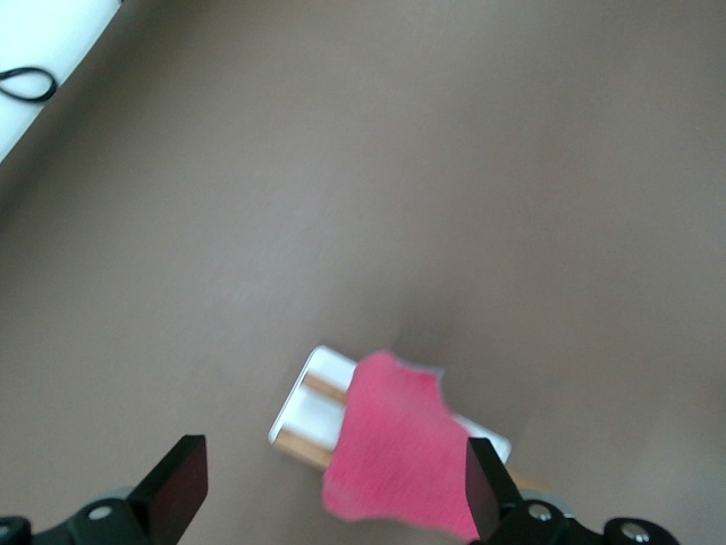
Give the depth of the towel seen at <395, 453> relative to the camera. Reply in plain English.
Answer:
The range from the camera to the towel seen at <395, 453> is 0.33 m.
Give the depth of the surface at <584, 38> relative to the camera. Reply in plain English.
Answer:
The range from the camera to the surface at <584, 38> is 0.55 m.
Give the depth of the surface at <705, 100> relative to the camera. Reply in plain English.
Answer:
The range from the camera to the surface at <705, 100> is 0.57 m.
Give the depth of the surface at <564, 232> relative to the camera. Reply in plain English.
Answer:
The range from the camera to the surface at <564, 232> is 0.52 m.
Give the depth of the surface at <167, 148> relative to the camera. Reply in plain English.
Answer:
The range from the camera to the surface at <167, 148> is 0.46 m.
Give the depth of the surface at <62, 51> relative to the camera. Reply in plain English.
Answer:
The range from the camera to the surface at <62, 51> is 0.43 m.
